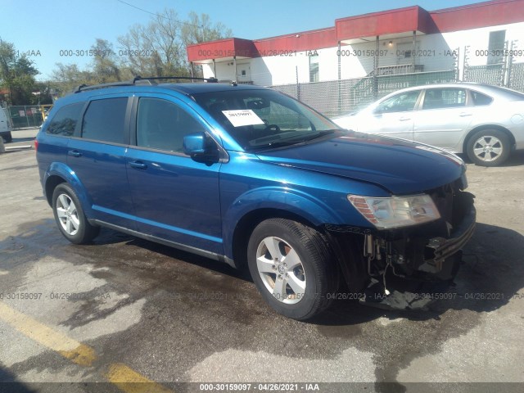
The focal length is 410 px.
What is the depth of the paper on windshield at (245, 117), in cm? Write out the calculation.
Opposite edges: (221, 111), (264, 123)
True span ≈ 39.3 cm
Span in the image = √((264 − 221)² + (123 − 111)²) = 45 px
Depth = focal length × true span / span in the image = 410 × 39.3 / 45 = 358.1 cm
